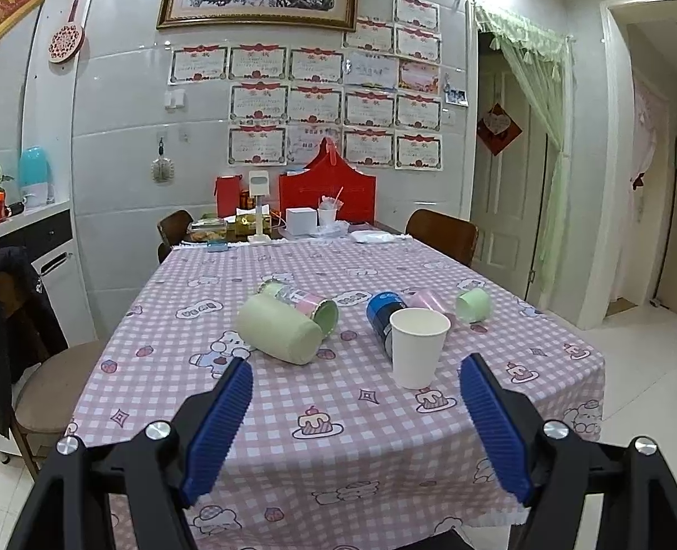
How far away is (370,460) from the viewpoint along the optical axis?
317 millimetres

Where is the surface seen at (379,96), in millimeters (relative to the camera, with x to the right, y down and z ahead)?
(197, -885, 1536)

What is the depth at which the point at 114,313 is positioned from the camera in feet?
5.020

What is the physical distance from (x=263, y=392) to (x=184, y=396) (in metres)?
0.101

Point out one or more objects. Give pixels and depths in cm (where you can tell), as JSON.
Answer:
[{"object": "patterned cup", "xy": [310, 302], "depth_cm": 50.9}, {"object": "large pale green cup", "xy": [276, 327], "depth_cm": 44.1}, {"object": "table", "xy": [351, 455], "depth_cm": 31.1}, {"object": "blue cup", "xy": [379, 313], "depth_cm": 50.2}, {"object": "chair", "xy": [62, 386]}]

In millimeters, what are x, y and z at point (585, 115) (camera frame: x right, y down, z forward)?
(1702, -1113, 1739)

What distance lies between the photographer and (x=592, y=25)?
1415 mm

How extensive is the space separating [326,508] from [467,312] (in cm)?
40.2

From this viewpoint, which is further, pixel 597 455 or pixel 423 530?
pixel 423 530

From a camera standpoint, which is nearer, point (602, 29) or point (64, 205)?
point (64, 205)

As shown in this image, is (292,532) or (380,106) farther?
(380,106)

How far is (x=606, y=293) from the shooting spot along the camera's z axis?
196.5 centimetres

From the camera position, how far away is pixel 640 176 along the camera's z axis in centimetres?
175.5

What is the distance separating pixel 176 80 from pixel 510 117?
226.8 centimetres

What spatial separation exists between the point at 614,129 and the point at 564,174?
52.5 centimetres

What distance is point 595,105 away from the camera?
163.7cm

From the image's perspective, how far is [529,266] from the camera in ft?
7.703

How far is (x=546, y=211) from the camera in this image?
214.6 centimetres
